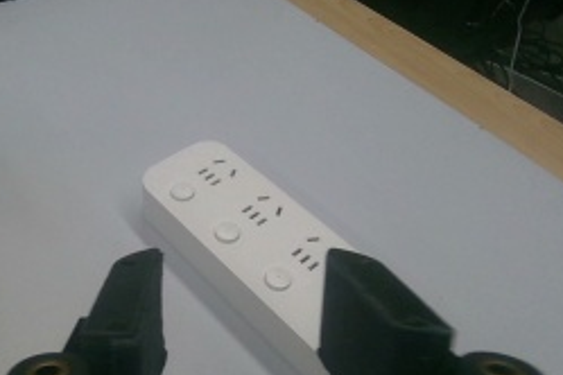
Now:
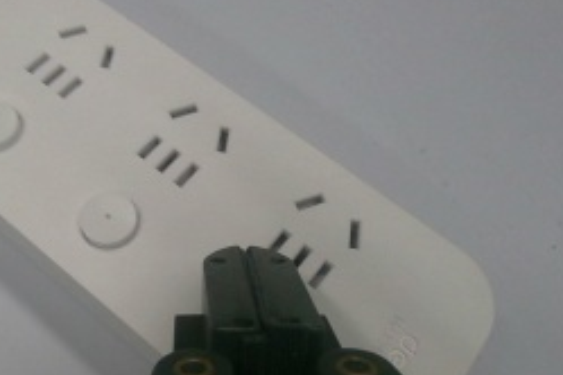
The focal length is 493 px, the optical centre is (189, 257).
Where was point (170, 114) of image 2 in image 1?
[307, 239]
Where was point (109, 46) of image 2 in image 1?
[280, 206]
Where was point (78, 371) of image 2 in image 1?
[244, 353]
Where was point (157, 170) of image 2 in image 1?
[300, 261]
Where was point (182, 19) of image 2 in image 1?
[305, 197]
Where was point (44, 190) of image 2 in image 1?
[249, 262]
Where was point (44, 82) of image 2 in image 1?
[249, 217]
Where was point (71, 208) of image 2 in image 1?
[261, 271]
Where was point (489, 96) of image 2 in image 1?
[467, 258]
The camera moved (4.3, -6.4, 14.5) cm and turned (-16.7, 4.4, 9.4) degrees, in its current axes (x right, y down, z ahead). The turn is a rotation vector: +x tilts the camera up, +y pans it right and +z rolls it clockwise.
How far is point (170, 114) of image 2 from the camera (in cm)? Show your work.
Same point in image 1: (307, 239)
Lens distortion: small
With the camera's turn undone = (307, 239) rotated by (16.7, -4.4, -9.4) degrees = (257, 74)
Shift in x = 257 − 170 = 87 px
Pixels from centre = 257 − 189 = 68 px
Depth = (focal length × move right − pixels from centre × move ahead) / shift = (493 × 4.3 − 68 × 14.5) / 87 = (2119.9 − 986) / 87 = 1133.9 / 87 = 13.0 cm
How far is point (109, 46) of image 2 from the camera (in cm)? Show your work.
Same point in image 1: (280, 206)
Lens distortion: small
With the camera's turn undone = (280, 206) rotated by (16.7, -4.4, -9.4) degrees = (224, 41)
Shift in x = 224 − 109 = 115 px
Pixels from centre = 224 − 189 = 35 px
Depth = (focal length × move right − pixels from centre × move ahead) / shift = (493 × 4.3 − 35 × 14.5) / 115 = (2119.9 − 507.5) / 115 = 1612.4 / 115 = 14.0 cm
